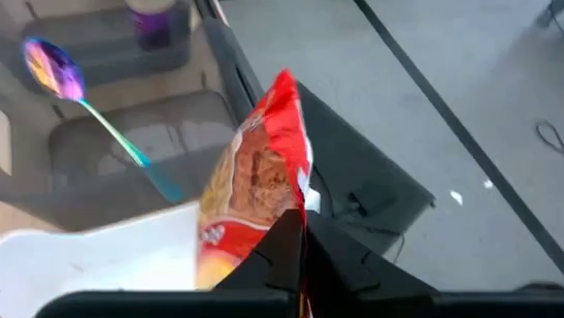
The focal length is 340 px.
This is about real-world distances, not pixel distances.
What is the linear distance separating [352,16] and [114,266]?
6.584ft

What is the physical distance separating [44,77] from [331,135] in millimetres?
636

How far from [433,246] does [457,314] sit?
4.422 feet

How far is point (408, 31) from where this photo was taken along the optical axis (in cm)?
194.2

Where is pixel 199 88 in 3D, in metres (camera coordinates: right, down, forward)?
(-0.093, -0.079, 0.368)

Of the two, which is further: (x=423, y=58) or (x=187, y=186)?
(x=423, y=58)

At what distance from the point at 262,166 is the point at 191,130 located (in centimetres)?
23.4

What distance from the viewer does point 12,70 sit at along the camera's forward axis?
0.879ft

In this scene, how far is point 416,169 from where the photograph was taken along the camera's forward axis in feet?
4.635

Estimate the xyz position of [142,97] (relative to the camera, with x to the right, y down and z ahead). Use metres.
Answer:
(-0.150, -0.066, 0.351)

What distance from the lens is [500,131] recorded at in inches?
63.37

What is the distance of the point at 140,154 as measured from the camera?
0.296 metres

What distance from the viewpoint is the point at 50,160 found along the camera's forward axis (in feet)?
0.974

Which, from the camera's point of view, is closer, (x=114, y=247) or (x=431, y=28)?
(x=114, y=247)

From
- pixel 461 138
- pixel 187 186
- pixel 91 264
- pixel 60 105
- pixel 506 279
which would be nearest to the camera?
pixel 91 264

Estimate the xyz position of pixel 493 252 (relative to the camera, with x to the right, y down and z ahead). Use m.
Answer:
(0.784, 0.347, 1.256)

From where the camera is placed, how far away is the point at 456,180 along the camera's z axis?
55.62 inches

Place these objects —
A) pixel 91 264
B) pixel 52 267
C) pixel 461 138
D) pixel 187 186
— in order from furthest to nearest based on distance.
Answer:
1. pixel 461 138
2. pixel 187 186
3. pixel 91 264
4. pixel 52 267

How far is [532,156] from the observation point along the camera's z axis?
1.551 metres

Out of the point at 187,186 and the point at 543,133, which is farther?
the point at 543,133

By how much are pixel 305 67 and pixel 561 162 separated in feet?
4.088

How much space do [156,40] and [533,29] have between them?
253.5cm

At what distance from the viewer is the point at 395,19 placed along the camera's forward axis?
198.9 cm
